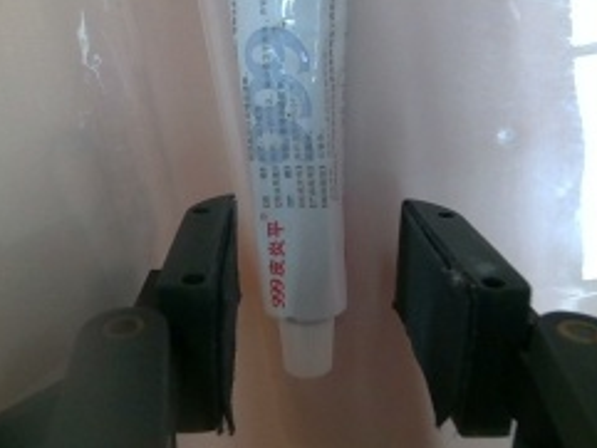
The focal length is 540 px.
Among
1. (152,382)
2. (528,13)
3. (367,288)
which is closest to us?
(152,382)

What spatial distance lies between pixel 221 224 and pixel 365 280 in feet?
0.223

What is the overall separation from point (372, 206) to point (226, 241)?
0.062 m

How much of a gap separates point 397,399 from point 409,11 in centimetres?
11.0

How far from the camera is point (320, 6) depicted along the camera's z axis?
0.310 ft

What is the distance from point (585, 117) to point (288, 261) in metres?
0.078

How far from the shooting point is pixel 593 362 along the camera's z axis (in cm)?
6.7

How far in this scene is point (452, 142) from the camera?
0.138 m

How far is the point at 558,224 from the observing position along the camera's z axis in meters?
0.139

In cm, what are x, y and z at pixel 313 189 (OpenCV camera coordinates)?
(0.3, -0.7, 11.3)

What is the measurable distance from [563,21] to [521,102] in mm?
20

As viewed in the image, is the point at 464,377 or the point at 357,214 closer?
the point at 464,377

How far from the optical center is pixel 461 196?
0.466 feet

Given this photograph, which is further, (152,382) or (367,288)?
(367,288)

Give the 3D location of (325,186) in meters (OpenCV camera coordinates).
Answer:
(0.006, -0.008, 0.118)

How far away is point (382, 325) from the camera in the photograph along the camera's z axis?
0.519ft

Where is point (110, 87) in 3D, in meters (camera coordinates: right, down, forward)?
(-0.050, -0.036, 0.141)

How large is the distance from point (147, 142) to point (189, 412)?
86 mm

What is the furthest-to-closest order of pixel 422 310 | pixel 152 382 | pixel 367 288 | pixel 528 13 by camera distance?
pixel 367 288, pixel 528 13, pixel 422 310, pixel 152 382

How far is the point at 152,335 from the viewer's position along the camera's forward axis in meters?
0.069

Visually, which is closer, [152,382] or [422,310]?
[152,382]

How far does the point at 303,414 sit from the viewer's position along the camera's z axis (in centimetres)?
17.4

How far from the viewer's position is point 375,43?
0.134m
